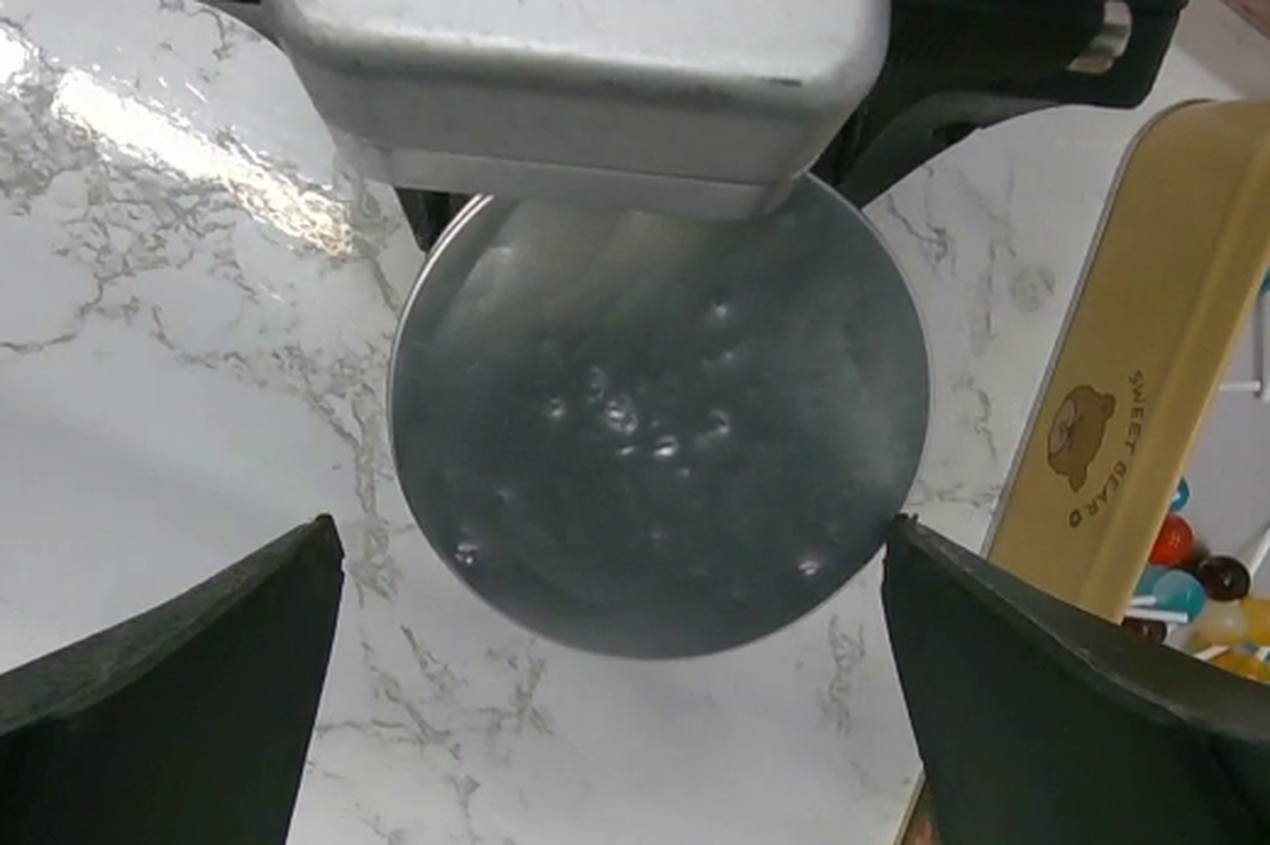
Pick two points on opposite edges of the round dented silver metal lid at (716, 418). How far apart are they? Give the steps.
Actual size ≈ 8.1 cm
Opposite edges: (395, 440), (926, 405)
Size in the image = sqrt((926 - 395)^2 + (440 - 405)^2) = 532 px
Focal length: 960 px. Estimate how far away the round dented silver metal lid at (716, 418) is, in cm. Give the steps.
Depth = focal length * actual size / size in the image = 960 * 8.1 / 532 = 14.6 cm
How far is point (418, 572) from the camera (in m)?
0.26
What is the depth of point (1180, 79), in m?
0.25
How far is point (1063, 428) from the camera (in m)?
0.26
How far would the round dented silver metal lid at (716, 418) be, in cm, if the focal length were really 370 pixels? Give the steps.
Depth = focal length * actual size / size in the image = 370 * 8.1 / 532 = 5.6 cm
